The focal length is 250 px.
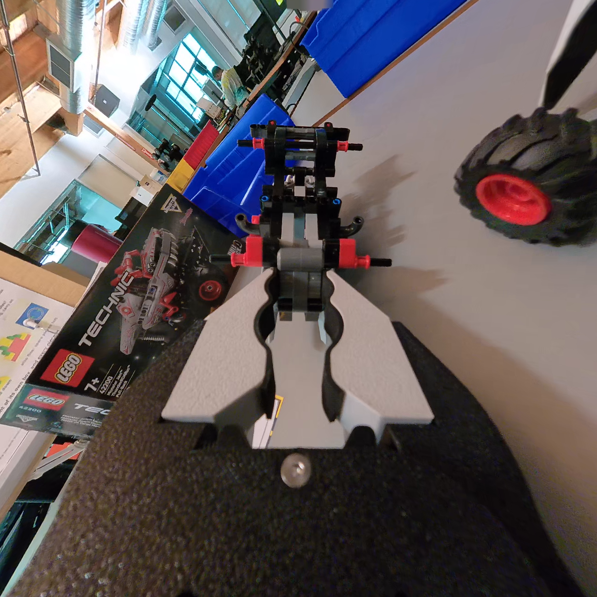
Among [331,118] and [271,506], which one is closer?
[271,506]

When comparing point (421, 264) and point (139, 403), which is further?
point (421, 264)

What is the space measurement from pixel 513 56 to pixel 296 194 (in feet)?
0.68

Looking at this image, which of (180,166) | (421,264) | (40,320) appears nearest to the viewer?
(421,264)

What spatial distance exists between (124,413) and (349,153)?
1.150ft

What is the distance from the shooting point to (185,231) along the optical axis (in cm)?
33.9

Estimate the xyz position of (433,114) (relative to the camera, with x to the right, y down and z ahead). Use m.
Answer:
(0.127, -0.173, 0.235)

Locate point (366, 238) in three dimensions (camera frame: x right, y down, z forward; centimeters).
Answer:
(5.9, -5.2, 21.7)

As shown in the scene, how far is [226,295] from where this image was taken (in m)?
0.37

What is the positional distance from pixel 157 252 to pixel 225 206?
0.392 ft

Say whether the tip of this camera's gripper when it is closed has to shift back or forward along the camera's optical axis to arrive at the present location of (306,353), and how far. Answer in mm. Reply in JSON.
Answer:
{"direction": "forward", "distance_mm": 47}

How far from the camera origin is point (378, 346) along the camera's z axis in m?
0.08

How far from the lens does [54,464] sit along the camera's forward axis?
367 millimetres

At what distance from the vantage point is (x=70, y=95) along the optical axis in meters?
4.28

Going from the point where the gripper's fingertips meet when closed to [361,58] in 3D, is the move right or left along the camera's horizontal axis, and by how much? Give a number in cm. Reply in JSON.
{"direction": "right", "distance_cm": 9.3}

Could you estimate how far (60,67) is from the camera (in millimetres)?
3784

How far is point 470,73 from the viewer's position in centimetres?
22.6

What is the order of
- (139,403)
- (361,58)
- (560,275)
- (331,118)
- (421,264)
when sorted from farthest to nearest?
(331,118), (361,58), (421,264), (560,275), (139,403)

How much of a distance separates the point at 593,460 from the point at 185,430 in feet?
0.42

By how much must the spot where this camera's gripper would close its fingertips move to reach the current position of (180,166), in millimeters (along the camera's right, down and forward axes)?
(-821, -904, 1594)

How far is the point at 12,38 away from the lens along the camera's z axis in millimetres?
3655

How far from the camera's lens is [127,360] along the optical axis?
0.28 meters

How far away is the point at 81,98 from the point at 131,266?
6606 mm

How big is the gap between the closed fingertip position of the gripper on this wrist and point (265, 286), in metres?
0.04

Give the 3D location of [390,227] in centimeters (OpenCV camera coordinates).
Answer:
(7.4, -5.8, 20.2)

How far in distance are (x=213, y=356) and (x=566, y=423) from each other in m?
0.13

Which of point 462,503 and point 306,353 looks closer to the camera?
point 462,503
